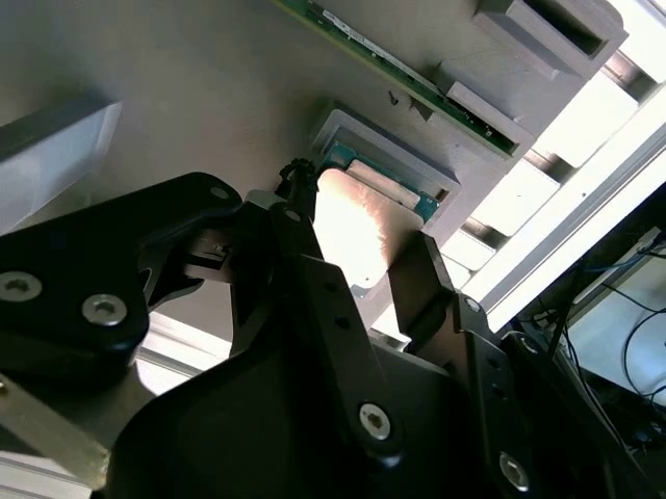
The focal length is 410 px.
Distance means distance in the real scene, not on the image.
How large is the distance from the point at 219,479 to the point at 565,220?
18.4 cm

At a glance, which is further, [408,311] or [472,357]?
[408,311]

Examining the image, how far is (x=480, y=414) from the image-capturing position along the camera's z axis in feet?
0.254

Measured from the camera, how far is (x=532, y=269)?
201 mm

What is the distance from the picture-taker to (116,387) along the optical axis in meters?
0.067

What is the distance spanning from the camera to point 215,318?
0.688 ft

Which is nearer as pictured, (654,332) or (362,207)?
(362,207)

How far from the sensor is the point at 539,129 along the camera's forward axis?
156mm

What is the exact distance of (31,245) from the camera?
73mm

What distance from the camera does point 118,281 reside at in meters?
0.074

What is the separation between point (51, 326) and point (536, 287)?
0.672 ft

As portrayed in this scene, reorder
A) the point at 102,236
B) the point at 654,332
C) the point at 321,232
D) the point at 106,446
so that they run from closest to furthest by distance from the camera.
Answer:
the point at 106,446 < the point at 102,236 < the point at 321,232 < the point at 654,332

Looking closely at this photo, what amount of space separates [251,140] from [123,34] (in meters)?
0.055

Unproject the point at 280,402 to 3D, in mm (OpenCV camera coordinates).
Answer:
(-9, 26, 69)

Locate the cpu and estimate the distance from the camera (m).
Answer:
(359,222), 0.154 m

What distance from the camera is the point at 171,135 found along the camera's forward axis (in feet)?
0.519

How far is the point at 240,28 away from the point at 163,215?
0.080 metres

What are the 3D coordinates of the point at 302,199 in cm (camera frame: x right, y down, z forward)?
(-0.9, -1.5, 13.4)
